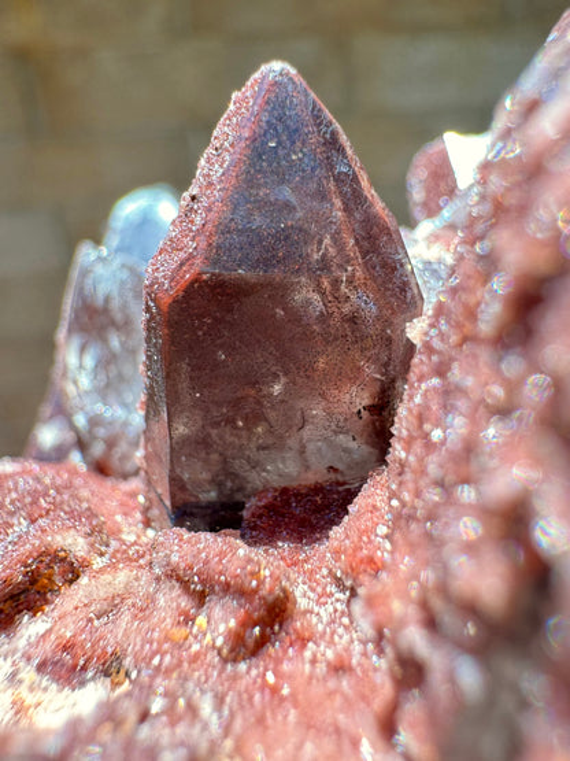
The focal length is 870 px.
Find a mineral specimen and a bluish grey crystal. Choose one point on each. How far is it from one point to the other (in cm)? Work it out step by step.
Mineral specimen: at (273, 310), depth: about 4.1 cm
Bluish grey crystal: at (106, 336), depth: about 6.3 cm
Difference in the image plane: about 1.2 cm
Depth difference = 6.3 - 4.1 = 2.2 cm
Straight-line distance = sqrt(difference in the image plane^2 + depth difference^2) = sqrt(1.2^2 + 2.2^2) = 2.5 cm
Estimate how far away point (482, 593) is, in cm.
3.3
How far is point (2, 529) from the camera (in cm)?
4.3
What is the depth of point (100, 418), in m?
0.061
